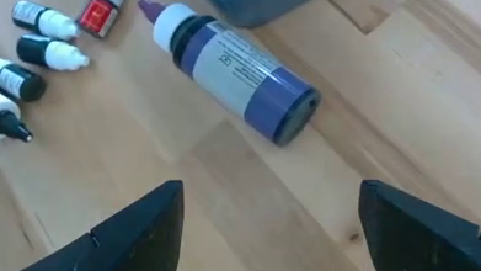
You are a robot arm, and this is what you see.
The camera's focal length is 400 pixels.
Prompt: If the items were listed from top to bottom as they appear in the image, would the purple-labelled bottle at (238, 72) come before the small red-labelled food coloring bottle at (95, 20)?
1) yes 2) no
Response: 2)

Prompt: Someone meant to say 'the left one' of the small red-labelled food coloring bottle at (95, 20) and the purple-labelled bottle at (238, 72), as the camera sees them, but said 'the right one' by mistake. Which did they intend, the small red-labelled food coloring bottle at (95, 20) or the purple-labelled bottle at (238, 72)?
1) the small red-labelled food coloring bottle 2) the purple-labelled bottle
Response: 1)

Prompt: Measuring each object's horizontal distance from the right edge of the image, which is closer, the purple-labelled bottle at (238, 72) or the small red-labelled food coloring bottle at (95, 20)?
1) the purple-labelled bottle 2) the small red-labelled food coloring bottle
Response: 1)

